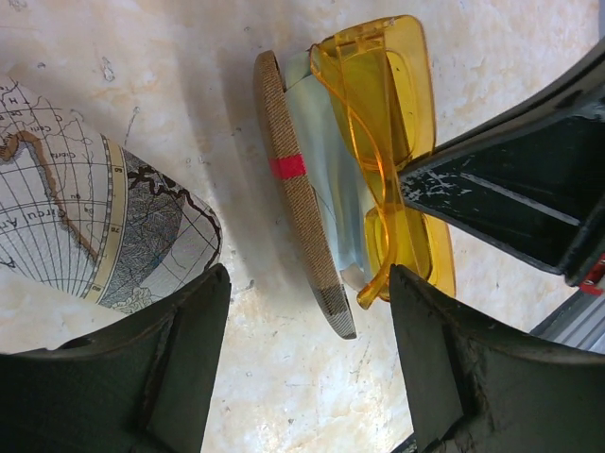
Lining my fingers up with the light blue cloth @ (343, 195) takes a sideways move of 0.020 m right.
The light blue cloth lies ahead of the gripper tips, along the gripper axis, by 0.078 m.
